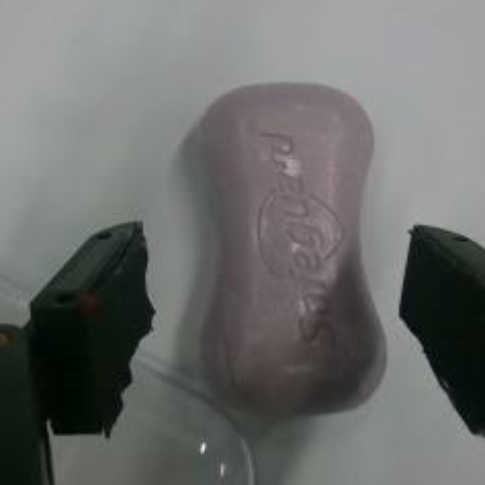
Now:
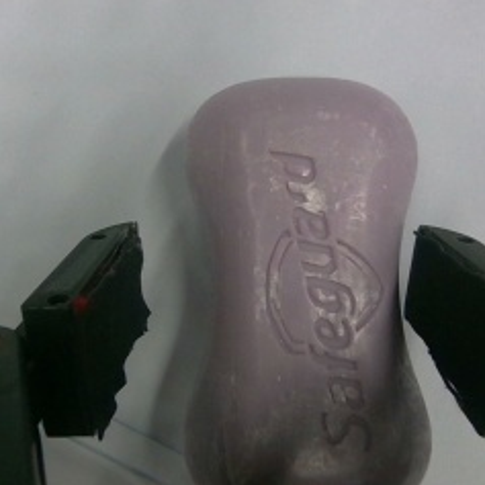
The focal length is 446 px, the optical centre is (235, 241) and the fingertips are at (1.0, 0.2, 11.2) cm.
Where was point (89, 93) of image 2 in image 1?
[123, 96]
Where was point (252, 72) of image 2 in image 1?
[249, 79]
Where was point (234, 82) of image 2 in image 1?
[235, 87]
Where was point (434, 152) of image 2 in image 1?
[391, 135]
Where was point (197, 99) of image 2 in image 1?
[208, 99]
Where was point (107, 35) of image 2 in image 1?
[137, 53]
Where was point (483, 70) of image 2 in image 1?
[432, 77]
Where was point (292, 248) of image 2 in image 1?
[276, 201]
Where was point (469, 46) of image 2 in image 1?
[421, 59]
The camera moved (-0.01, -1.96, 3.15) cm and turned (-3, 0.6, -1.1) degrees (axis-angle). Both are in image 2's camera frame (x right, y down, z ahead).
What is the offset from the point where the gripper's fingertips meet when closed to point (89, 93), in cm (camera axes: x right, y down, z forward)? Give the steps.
Same point in image 1: (123, 96)
Lens distortion: small
Without the rotation = (123, 96) rotated by (3, -0.6, 1.1) degrees = (119, 67)
Shift in x = 119 - 89 = 30 px
Pixels from centre = 119 - 235 = -116 px
Depth = (focal length · move right - pixels from centre · move ahead) / shift = (446 · (-0.01) - (-116) · 3.15) / 30 = (-4.46 - (-365.4)) / 30 = 360.94 / 30 = 12.0 cm
Right of the camera = (x - centre x) · depth / focal length = (89 - 235) · 12.0 / 446 = -3.9 cm
Down from the camera = (y - centre y) · depth / focal length = (93 - 241) · 12.0 / 446 = -4.0 cm
From the fingertips = (right, down, depth) - fingertips = (-3.9, -4.0, 12.0) - (1.0, 0.2, 11.2) = (-4.9, -4.2, 0.8) cm
Would closing now pinch that exact spot? no
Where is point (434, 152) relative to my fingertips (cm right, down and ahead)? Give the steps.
Same point in image 1: (391, 135)
Lens distortion: small
Without the rotation = (391, 135) rotated by (3, -0.6, 1.1) degrees = (390, 113)
Shift in x = 390 - 434 = -44 px
Pixels from centre = 390 - 235 = 155 px
Depth = (focal length · move right - pixels from centre · move ahead) / shift = (446 · (-0.01) - 155 · 3.15) / (-44) = (-4.46 - 488.25) / (-44) = -492.71 / (-44) = 11.2 cm
Right of the camera = (x - centre x) · depth / focal length = (434 - 235) · 11.2 / 446 = 5.0 cm
Down from the camera = (y - centre y) · depth / focal length = (152 - 241) · 11.2 / 446 = -2.2 cm
From the fingertips = (right, down, depth) - fingertips = (5.0, -2.2, 11.2) - (1.0, 0.2, 11.2) = (4.0, -2.4, 0.0) cm
Would closing now pinch that exact spot? no
